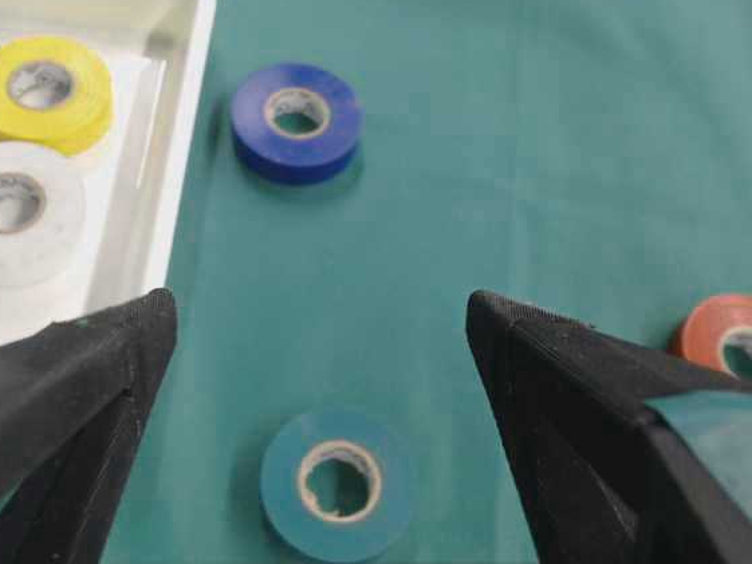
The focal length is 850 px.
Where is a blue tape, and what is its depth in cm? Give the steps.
Position in the image: (300, 158)
Edges: (232, 123), (361, 123)
Size in pixels = 361 - 232 = 129 px
True size ≈ 7.3 cm
Depth = focal length · true size / size in pixels = 850 · 7.3 / 129 = 48.1 cm
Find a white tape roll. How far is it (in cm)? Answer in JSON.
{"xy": [8, 204], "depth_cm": 44.6}
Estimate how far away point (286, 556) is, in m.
0.384
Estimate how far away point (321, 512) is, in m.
0.379
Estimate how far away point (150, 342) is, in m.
0.152
